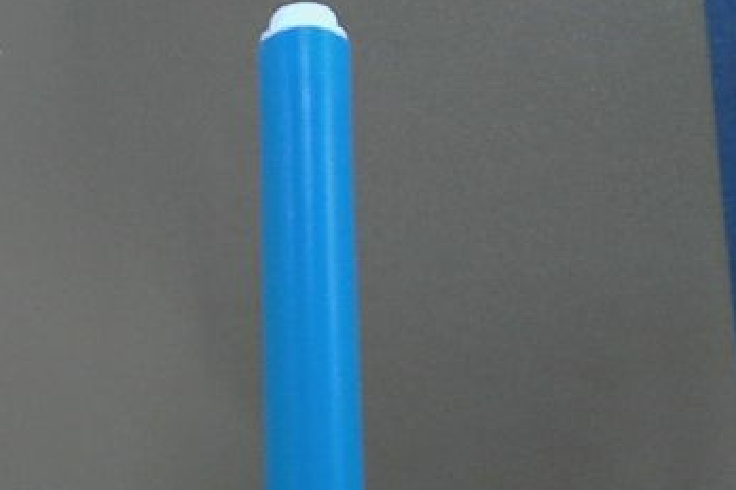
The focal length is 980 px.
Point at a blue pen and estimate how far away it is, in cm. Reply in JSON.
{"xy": [314, 440], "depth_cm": 14.2}
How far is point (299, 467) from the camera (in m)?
0.14
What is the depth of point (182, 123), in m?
0.27
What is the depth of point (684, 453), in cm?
23.4
